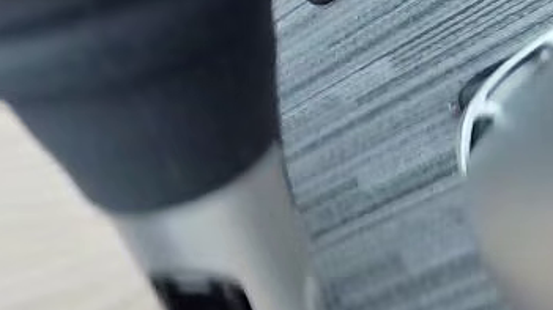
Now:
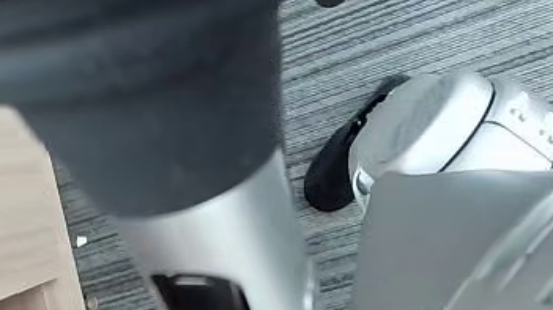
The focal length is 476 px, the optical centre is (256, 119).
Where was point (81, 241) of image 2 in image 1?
hidden
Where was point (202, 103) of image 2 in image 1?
on the gripper
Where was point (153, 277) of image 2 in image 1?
on the gripper
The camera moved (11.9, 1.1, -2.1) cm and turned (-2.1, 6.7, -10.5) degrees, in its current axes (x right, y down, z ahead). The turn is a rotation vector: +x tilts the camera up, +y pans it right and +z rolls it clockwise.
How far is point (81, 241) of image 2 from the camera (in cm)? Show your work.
Match in image 1: hidden, so can't triangulate
Estimated depth ≈ 63.7 cm
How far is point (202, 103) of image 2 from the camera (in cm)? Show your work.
Match in image 1: it moves with the camera, so can't triangulate
Estimated depth ≈ 5.1 cm
